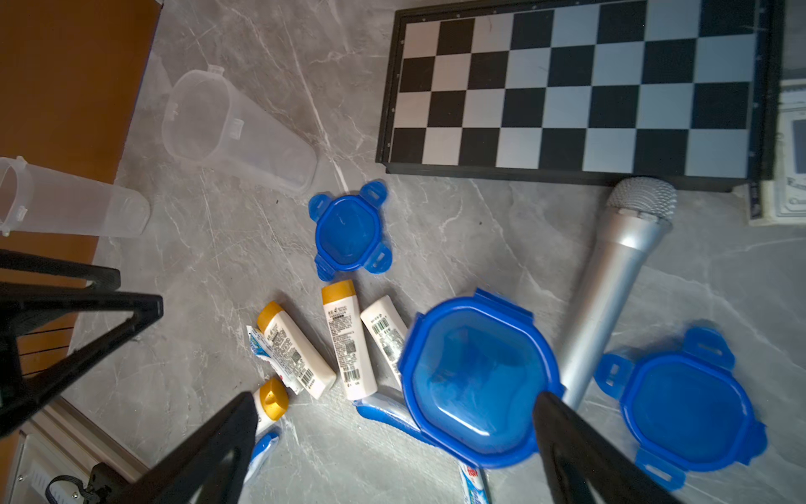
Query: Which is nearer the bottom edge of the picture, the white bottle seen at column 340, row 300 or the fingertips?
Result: The fingertips.
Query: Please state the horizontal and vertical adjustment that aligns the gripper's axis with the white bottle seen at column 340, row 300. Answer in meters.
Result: Left 0.063 meters; down 0.105 meters.
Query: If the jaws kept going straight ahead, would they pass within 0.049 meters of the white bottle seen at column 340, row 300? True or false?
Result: False.
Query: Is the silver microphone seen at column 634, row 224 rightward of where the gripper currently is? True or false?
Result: True.
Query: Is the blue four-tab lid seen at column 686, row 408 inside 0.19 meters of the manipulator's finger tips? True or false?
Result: False.
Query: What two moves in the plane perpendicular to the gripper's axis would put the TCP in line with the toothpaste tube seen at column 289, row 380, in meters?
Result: Left 0.126 meters; down 0.196 meters.
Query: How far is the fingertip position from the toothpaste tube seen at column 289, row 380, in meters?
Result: 0.289 meters.
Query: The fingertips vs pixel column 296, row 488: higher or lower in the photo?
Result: Higher.
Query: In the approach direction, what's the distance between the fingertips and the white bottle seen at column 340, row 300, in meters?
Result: 0.196 meters.
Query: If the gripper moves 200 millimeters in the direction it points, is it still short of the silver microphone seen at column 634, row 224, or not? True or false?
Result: False.
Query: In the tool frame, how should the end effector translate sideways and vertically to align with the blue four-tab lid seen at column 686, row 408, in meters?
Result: Right 0.240 meters; down 0.127 meters.
